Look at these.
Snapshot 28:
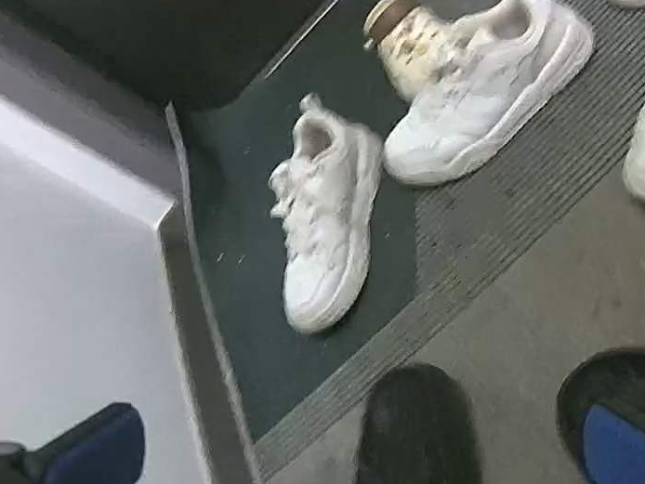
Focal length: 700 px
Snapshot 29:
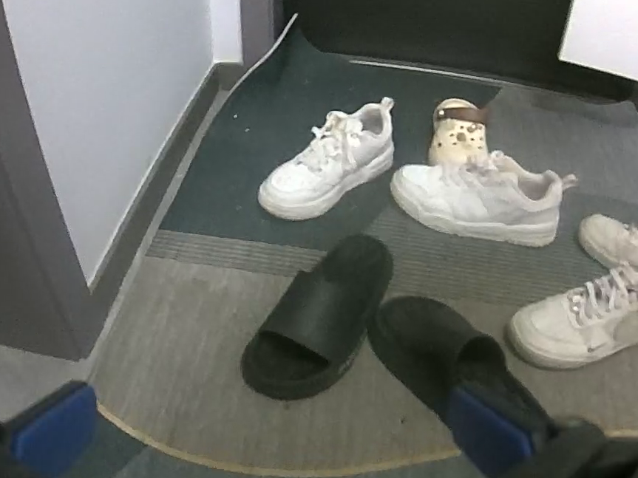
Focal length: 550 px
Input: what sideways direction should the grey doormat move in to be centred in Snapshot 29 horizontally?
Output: right
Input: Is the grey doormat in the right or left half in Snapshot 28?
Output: right
